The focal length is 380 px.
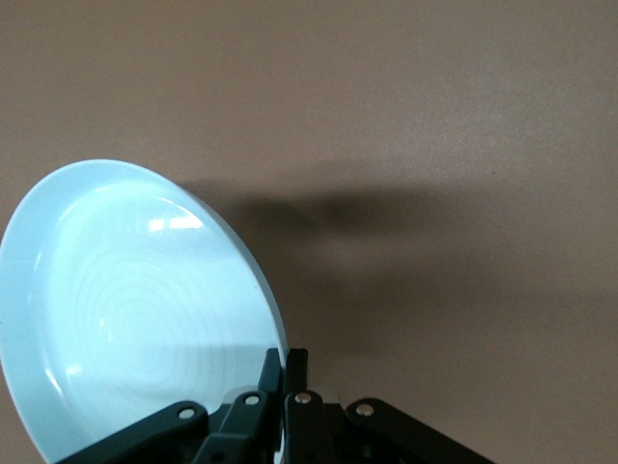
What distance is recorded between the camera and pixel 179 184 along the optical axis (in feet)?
0.92

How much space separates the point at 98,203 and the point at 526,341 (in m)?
0.26

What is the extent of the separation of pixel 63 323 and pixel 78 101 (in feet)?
0.60

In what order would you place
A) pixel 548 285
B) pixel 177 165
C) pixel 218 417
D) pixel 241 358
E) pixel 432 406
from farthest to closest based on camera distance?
pixel 177 165 > pixel 432 406 > pixel 548 285 > pixel 241 358 > pixel 218 417

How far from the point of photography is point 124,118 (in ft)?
0.93

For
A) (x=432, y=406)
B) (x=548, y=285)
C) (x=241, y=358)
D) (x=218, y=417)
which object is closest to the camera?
(x=218, y=417)

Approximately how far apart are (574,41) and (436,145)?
9.0 cm

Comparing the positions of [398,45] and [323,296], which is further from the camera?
[323,296]

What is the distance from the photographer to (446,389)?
25.1cm

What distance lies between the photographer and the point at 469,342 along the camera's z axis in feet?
0.80

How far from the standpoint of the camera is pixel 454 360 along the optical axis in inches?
9.72

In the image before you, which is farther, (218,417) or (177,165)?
(177,165)

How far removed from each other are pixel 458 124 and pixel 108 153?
25.7cm

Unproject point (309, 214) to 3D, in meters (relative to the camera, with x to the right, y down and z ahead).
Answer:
(-0.001, -0.013, 0.258)

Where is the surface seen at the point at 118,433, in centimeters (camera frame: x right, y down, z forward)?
(-5.3, 5.5, 10.2)

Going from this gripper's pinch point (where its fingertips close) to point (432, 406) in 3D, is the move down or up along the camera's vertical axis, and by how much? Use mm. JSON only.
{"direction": "down", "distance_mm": 59}

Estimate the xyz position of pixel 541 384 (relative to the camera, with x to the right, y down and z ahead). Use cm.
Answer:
(14.6, 9.6, 23.6)

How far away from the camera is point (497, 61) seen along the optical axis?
21.7cm

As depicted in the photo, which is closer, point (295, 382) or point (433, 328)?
point (295, 382)

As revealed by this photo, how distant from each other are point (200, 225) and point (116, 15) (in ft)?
0.69

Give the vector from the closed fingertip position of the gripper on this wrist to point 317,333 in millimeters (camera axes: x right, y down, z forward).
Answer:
(15, 12, 104)

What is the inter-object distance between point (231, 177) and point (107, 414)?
163 mm

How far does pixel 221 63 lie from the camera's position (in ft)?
0.85

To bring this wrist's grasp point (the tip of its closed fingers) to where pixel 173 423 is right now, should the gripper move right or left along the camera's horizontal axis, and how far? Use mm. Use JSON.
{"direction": "left", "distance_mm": 28}

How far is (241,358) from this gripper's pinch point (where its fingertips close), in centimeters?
2.6

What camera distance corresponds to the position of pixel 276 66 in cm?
25.0

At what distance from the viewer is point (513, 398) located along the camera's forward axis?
24.1 cm
